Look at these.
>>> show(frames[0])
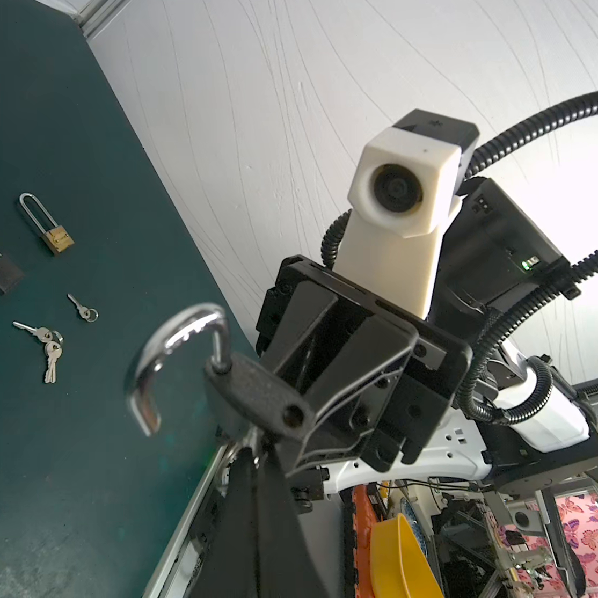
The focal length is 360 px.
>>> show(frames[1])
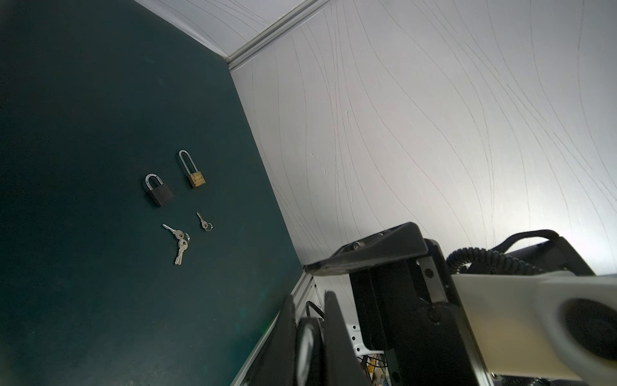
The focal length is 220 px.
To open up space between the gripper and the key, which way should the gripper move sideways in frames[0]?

right

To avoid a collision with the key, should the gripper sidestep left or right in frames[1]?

right

